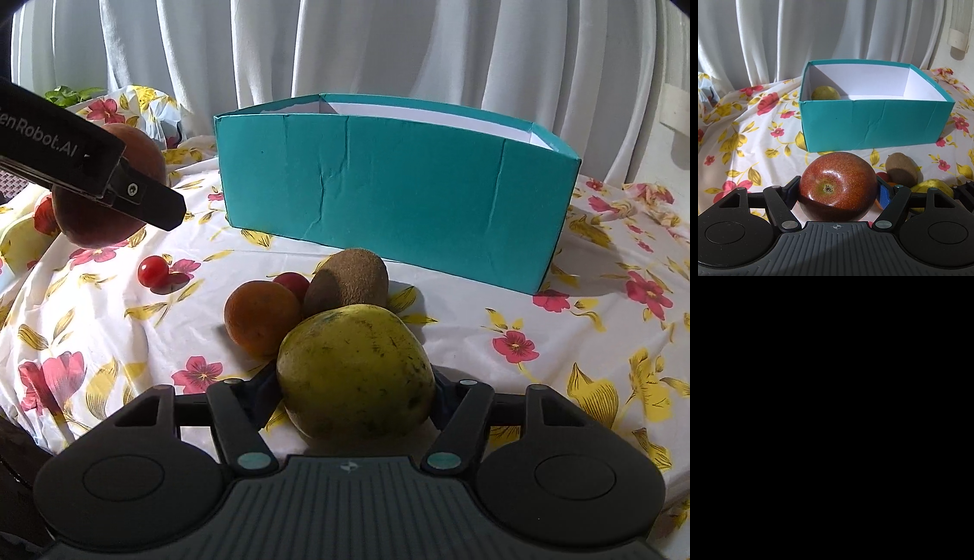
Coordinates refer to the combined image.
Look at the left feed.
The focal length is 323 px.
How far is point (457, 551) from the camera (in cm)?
3.3
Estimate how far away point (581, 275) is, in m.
0.24
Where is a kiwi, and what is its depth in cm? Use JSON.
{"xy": [349, 280], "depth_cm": 17.1}
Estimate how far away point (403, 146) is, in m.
0.19
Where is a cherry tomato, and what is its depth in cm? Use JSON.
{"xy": [153, 270], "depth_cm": 21.2}
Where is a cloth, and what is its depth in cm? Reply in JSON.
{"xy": [538, 345], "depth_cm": 17.8}
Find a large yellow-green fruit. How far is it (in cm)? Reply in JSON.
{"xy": [353, 366], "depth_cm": 9.5}
